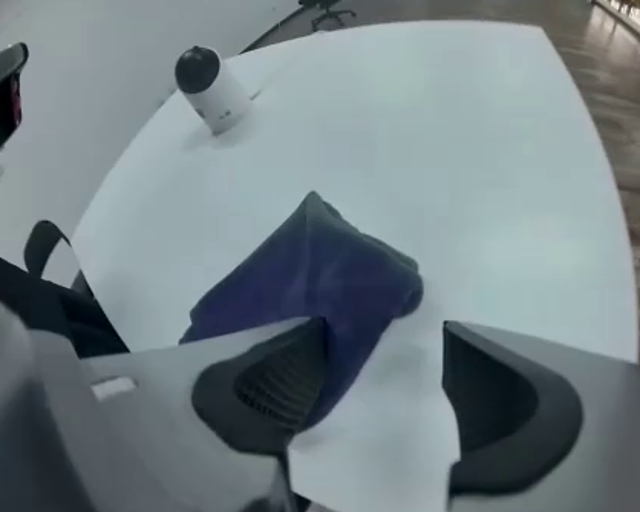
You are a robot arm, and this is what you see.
which farther the spot at (287, 141) vs the spot at (181, 186)	spot at (181, 186)
which farther the spot at (484, 166) vs the spot at (342, 49)	spot at (342, 49)
which farther the spot at (261, 19) vs the spot at (368, 16)	spot at (261, 19)
the spot at (397, 161) camera range (centimeters)	17
the spot at (287, 141) → the spot at (397, 161) length (centimeters)	13
